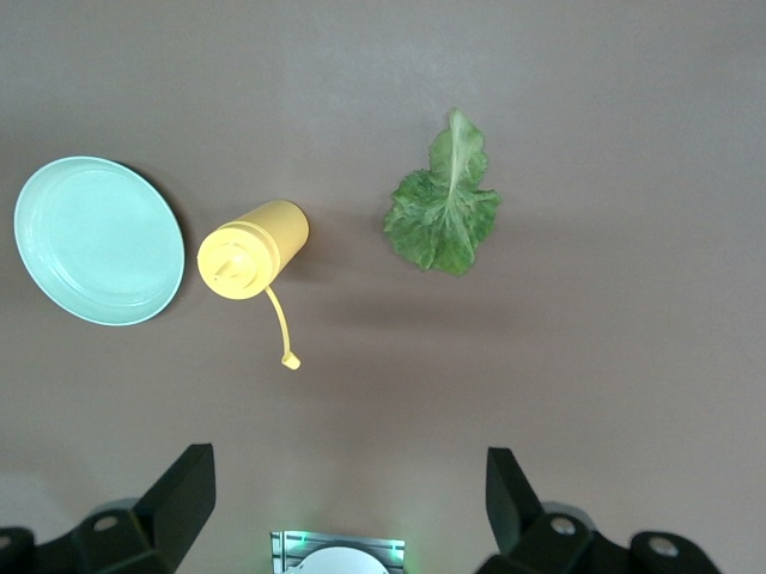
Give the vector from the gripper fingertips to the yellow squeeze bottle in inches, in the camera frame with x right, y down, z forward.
-4.0, -3.4, 8.0
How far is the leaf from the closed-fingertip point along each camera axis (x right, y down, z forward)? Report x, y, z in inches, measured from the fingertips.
2.7, -5.4, 13.4
